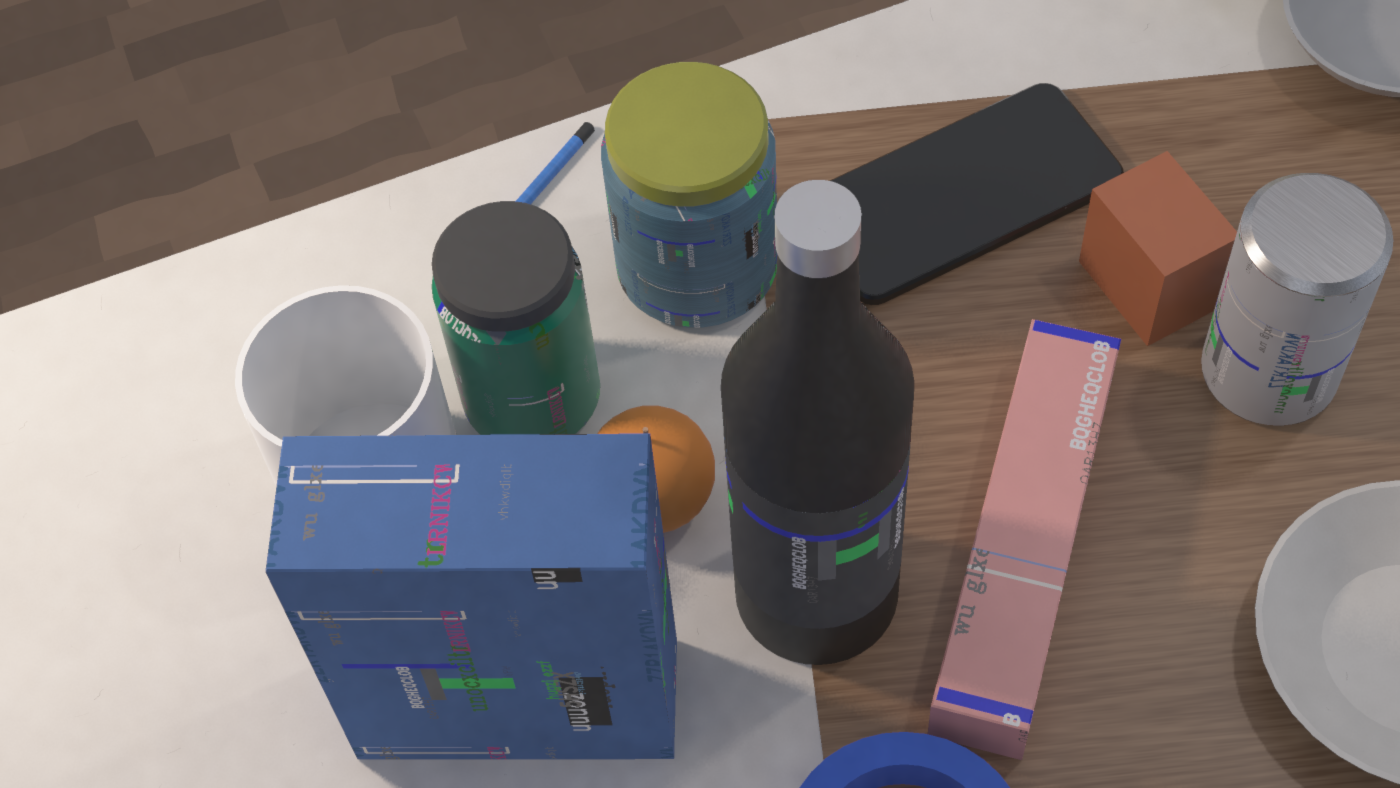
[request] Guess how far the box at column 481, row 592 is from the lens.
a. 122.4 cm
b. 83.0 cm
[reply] b.
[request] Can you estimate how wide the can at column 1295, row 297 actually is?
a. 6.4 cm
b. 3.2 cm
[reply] a.
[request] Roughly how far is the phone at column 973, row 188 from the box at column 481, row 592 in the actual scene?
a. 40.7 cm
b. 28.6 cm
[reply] a.
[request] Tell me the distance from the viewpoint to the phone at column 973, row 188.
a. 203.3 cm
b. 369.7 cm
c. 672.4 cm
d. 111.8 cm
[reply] d.
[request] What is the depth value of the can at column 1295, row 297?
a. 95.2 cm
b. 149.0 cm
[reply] a.
